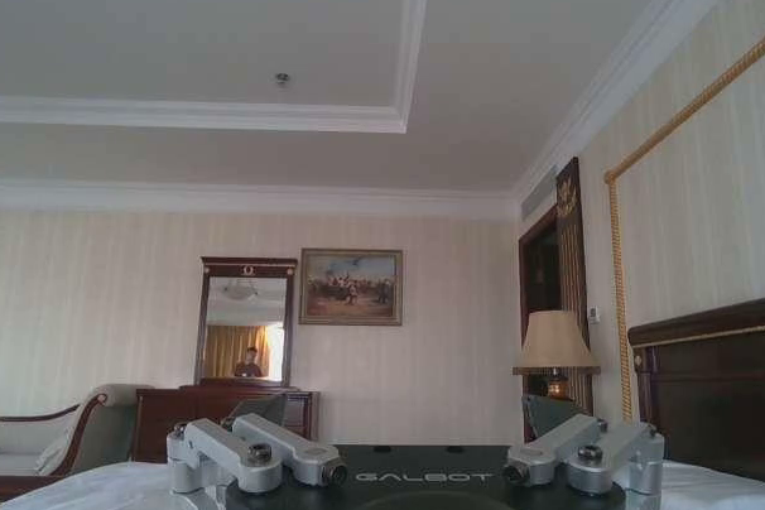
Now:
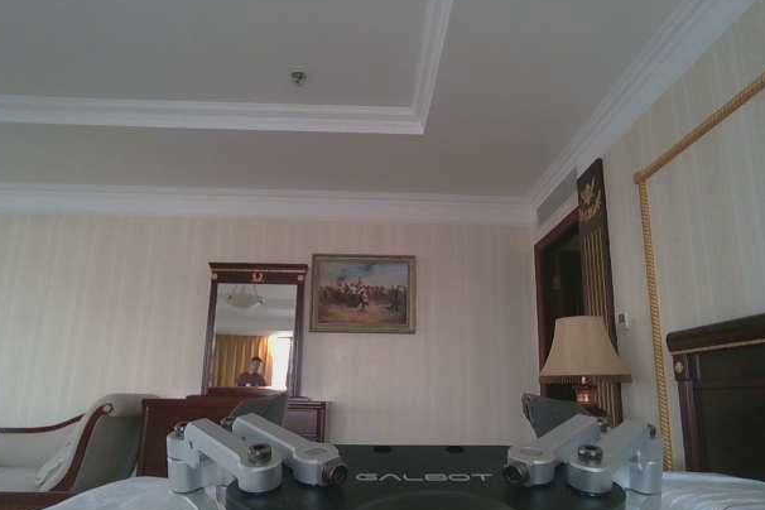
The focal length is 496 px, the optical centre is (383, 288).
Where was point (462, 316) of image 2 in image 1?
[448, 308]
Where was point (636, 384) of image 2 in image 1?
[604, 376]
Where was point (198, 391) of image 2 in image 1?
[191, 382]
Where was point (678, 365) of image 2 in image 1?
[637, 358]
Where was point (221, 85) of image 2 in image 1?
[208, 85]
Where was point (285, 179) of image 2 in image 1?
[275, 175]
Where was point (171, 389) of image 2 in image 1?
[164, 379]
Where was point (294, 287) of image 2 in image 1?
[284, 280]
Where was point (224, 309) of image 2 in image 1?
[218, 301]
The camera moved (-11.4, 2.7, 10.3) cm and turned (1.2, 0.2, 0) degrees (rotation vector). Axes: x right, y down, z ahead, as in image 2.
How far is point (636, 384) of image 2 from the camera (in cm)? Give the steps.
Same point in image 1: (604, 376)
Lens distortion: small
With the camera's turn undone = (604, 376) rotated by (-1.2, -0.2, 0) degrees = (603, 387)
Shift in x = 603 - 636 = -33 px
Pixels from centre = 603 - 383 = 220 px
Depth = (focal length * move right - pixels from centre * move ahead) / shift = (496 * (-11.4) - 220 * 10.3) / (-33) = (-5654.4 - 2266) / (-33) = -7920.4 / (-33) = 240.0 cm
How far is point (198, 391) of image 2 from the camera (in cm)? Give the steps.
Same point in image 1: (191, 382)
Lens distortion: small
With the camera's turn undone = (191, 382) rotated by (-1.2, -0.2, 0) degrees = (188, 393)
Shift in x = 188 - 198 = -10 px
Pixels from centre = 188 - 383 = -195 px
Depth = (focal length * move right - pixels from centre * move ahead) / shift = (496 * (-11.4) - (-195) * 10.3) / (-10) = (-5654.4 - (-2008.5)) / (-10) = -3645.9 / (-10) = 364.6 cm
